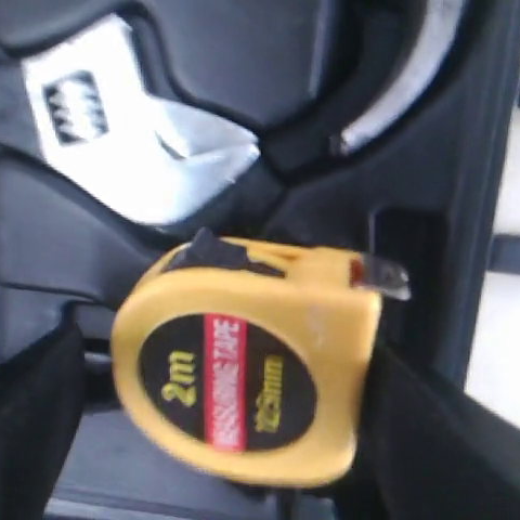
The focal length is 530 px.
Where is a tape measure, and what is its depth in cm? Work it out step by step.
Location: (242, 338)
Opposite edges: (122, 307), (362, 389)
Apparent size = √((362 − 122)² + (389 − 307)²) = 254 px
Physical size ≈ 5.3 cm
Depth = focal length × physical size ÷ apparent size = 530 × 5.3 ÷ 254 = 11.1 cm
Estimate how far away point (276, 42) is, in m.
0.129
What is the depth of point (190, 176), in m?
0.134
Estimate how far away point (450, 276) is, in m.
0.132
